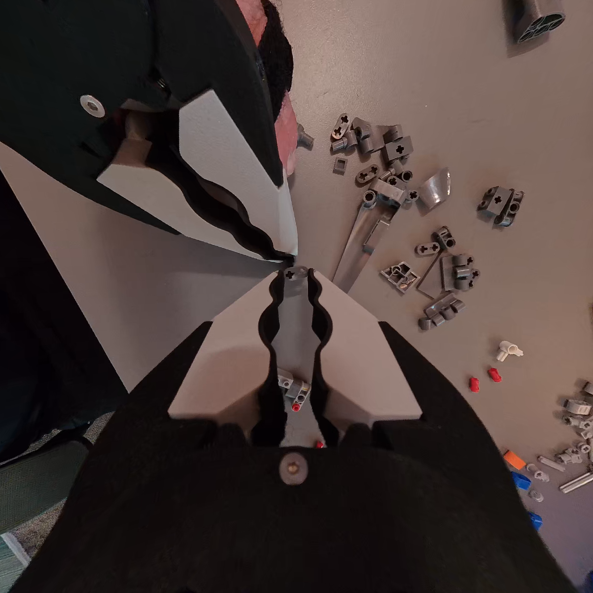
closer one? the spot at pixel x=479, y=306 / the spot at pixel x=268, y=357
The spot at pixel x=268, y=357 sits closer.

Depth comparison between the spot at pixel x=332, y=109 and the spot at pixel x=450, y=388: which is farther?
Probably the spot at pixel x=332, y=109.

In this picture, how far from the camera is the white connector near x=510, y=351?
Around 18.4 cm.

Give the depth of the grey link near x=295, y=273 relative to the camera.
The depth is 16.7 cm.

